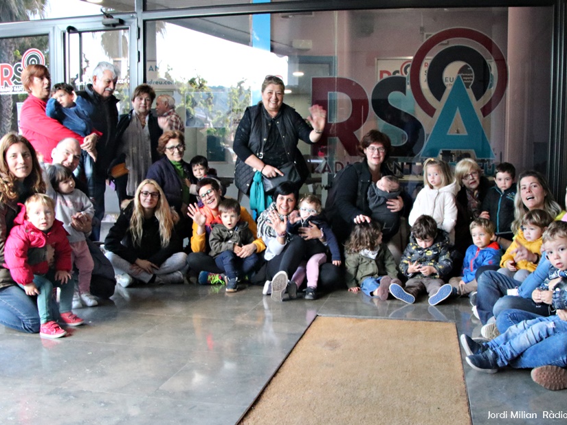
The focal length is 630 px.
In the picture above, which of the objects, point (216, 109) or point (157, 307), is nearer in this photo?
point (157, 307)

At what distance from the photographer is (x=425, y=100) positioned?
6389 mm

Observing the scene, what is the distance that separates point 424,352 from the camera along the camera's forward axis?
3.76 meters

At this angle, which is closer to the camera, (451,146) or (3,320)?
(3,320)

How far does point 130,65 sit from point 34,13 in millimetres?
1436

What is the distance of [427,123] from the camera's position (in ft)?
20.9

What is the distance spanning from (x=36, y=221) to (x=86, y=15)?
3649 millimetres

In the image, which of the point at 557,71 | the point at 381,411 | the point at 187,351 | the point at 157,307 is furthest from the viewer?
the point at 557,71

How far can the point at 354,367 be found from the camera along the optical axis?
3.51m

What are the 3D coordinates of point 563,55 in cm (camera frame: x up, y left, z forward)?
(147, -262, 581)

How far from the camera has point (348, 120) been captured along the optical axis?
6536 millimetres

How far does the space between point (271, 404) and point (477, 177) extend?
354 centimetres

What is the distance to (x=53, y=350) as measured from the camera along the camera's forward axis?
3869mm

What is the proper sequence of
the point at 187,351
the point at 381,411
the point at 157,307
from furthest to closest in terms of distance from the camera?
the point at 157,307 > the point at 187,351 > the point at 381,411

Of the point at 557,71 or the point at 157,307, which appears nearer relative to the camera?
the point at 157,307

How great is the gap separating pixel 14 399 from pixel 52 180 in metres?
2.23

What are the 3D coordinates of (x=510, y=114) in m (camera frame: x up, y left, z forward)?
(0.97, -2.25, 6.18)

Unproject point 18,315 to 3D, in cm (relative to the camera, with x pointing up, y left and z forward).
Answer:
(-67, 173, 418)

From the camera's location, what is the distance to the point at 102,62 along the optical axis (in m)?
6.94

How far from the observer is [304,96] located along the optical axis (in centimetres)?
659

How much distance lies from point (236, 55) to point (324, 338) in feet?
12.2

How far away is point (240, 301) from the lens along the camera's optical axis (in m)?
5.16

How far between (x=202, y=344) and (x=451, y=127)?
11.9 ft
